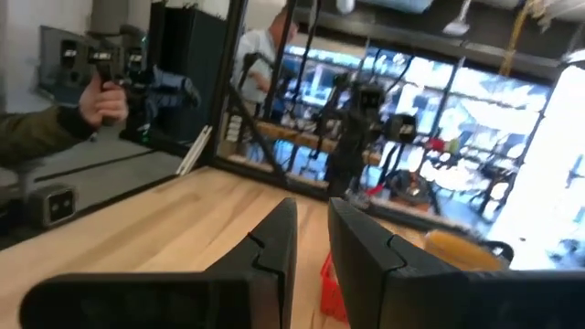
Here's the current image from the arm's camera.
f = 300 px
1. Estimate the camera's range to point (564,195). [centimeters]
352.6 cm
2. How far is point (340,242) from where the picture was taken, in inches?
3.5 in
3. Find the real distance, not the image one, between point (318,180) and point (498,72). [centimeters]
388.5 cm
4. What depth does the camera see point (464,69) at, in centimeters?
362.0 cm
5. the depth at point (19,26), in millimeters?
2394 mm
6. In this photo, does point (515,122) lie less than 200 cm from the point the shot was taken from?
no
